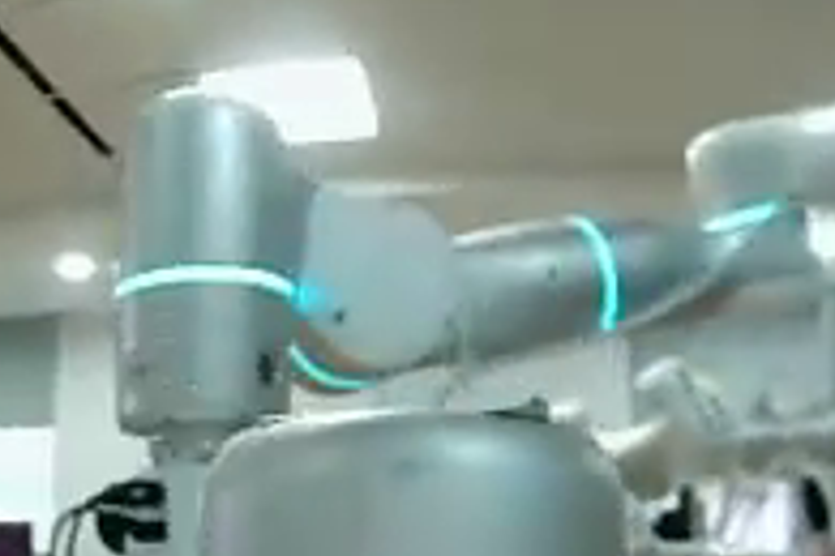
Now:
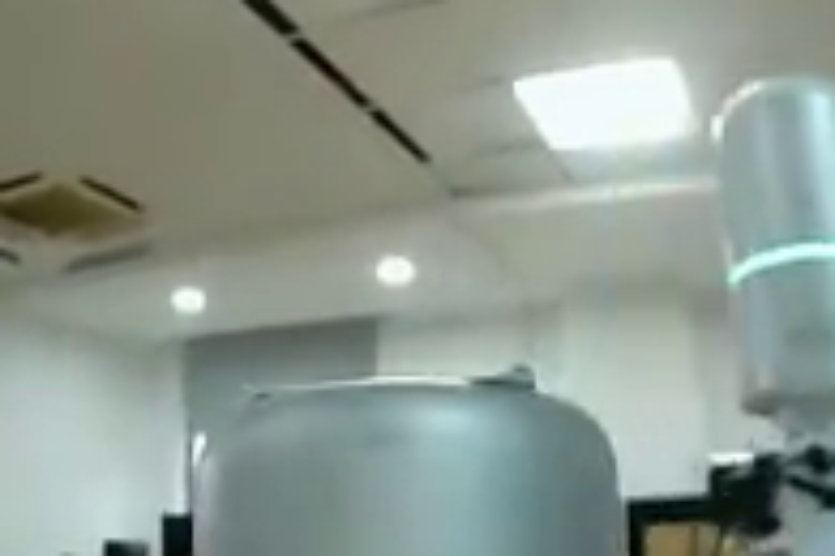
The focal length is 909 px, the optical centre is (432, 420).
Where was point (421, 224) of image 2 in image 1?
[101, 219]
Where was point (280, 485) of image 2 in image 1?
moved
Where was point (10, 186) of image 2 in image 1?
out of view
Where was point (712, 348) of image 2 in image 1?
hidden
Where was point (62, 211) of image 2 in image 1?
out of view
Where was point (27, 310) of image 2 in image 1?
out of view
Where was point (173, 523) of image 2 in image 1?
out of view
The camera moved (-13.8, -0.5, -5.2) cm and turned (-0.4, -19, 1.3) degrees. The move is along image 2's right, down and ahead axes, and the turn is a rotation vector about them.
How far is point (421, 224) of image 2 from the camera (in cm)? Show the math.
Match in image 1: (101, 219)
Lens distortion: too large to triangulate
Depth ≈ 446.9 cm
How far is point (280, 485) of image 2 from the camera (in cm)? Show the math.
Match in image 1: it moved, so can't triangulate
Depth ≈ 8.5 cm
